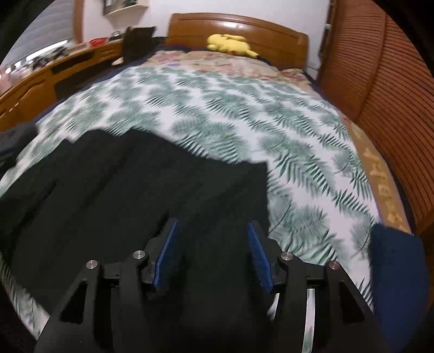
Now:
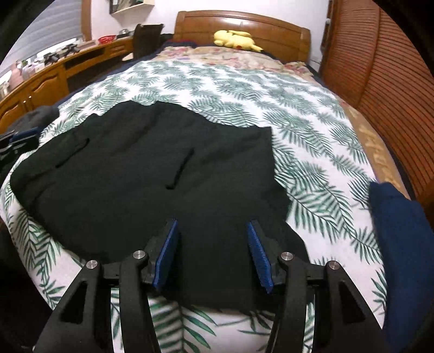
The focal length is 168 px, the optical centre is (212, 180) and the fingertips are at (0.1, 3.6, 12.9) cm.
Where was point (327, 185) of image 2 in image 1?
[327, 236]
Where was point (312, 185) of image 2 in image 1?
[311, 239]
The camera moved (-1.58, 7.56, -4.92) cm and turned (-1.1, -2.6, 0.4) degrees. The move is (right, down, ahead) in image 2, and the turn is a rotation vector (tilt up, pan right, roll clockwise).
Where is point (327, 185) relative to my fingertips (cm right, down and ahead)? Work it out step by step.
Same point in image 1: (327, 236)
Lens distortion: too large to triangulate
Estimated depth ≈ 25.9 cm
Right of the camera ≈ 21.6 cm
Down from the camera ≈ 1.0 cm
From the fingertips = (right, down, depth) − fingertips = (21.6, 1.0, 25.9) − (0.1, 3.6, 12.9) = (21.5, -2.6, 13.0) cm
Would the fingertips close on that exact spot? no
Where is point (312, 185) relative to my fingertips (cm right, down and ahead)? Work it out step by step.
Same point in image 1: (311, 239)
Lens distortion: too large to triangulate
Estimated depth ≈ 25.6 cm
Right of the camera ≈ 17.7 cm
Down from the camera ≈ 1.0 cm
From the fingertips = (right, down, depth) − fingertips = (17.7, 1.0, 25.6) − (0.1, 3.6, 12.9) = (17.6, -2.6, 12.7) cm
Would the fingertips close on that exact spot? no
